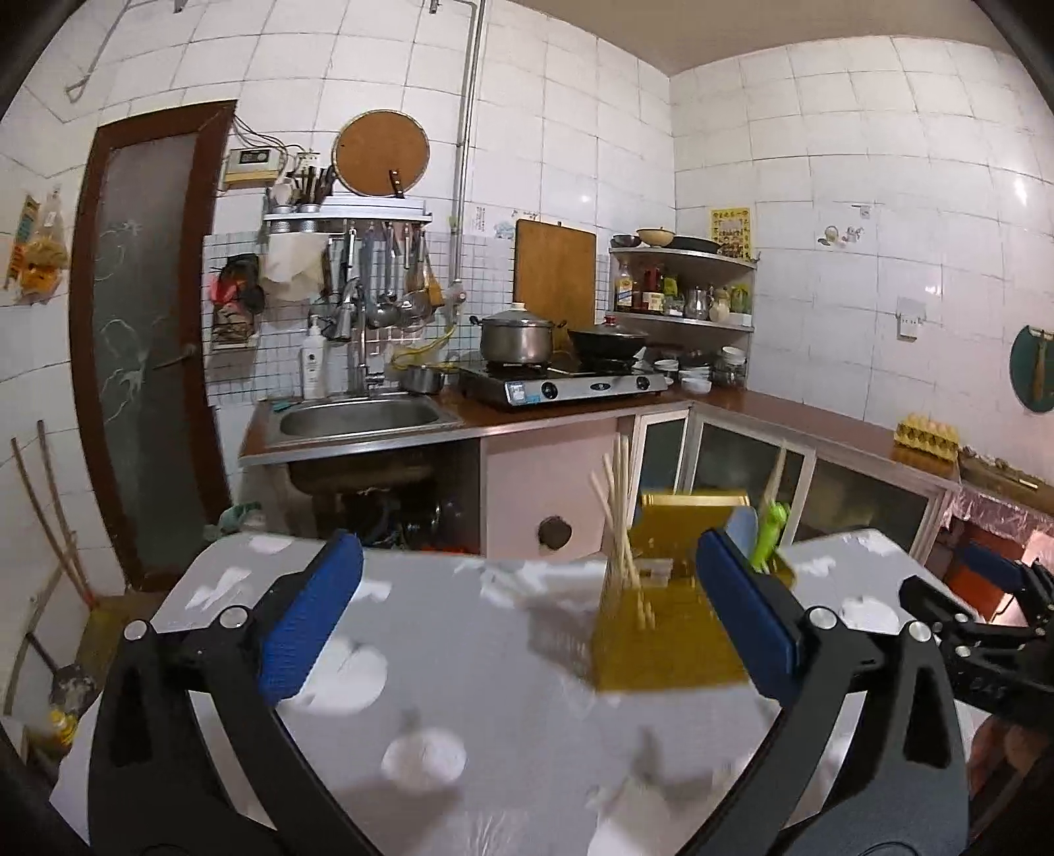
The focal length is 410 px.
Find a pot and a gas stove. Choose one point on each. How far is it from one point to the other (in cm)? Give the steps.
Pot: pixel (518, 337), depth: about 127.6 cm
Gas stove: pixel (485, 382), depth: about 127.9 cm
Offset across the image: about 17.6 cm
Depth offset = 127.9 - 127.6 = 0.3 cm
Distance = sqrt(offset across the image^2 + depth offset^2) = sqrt(17.6^2 + 0.3^2) = 17.6 cm
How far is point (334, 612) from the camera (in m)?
0.086
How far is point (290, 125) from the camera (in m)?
0.985
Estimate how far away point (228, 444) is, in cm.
117.9
